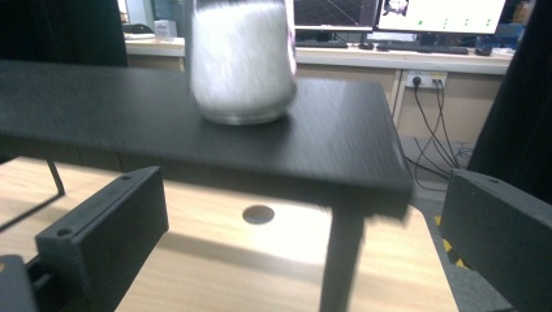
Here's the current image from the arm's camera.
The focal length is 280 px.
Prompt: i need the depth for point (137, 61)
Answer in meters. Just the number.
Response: 1.73

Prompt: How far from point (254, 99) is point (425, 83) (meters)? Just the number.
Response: 1.39

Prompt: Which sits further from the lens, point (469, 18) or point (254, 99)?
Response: point (469, 18)

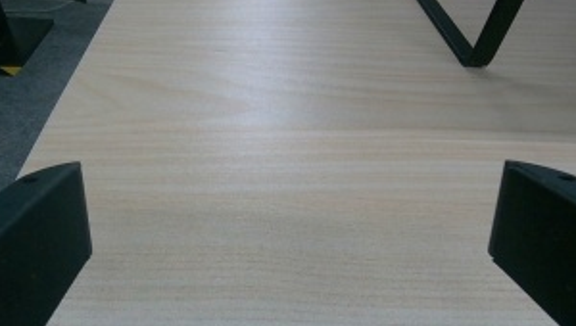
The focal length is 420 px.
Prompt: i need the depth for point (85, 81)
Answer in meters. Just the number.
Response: 0.22

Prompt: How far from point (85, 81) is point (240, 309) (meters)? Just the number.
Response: 0.16

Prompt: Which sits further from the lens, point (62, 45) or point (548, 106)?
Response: point (62, 45)

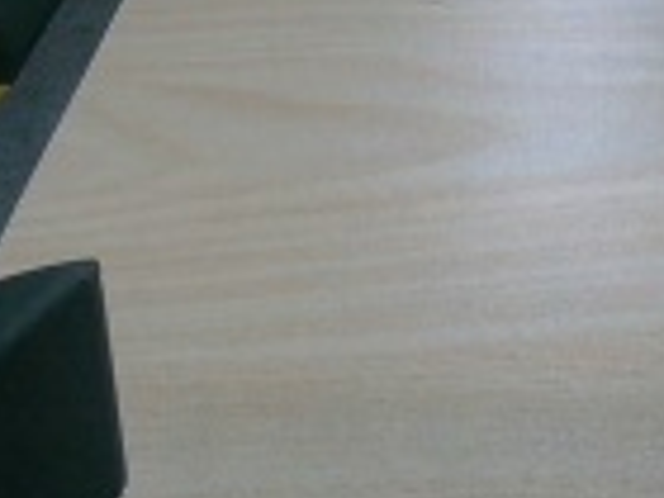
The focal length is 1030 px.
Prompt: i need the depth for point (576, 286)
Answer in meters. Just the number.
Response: 0.19

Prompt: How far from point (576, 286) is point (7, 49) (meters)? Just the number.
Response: 1.33

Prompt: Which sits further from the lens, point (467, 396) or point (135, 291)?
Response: point (135, 291)

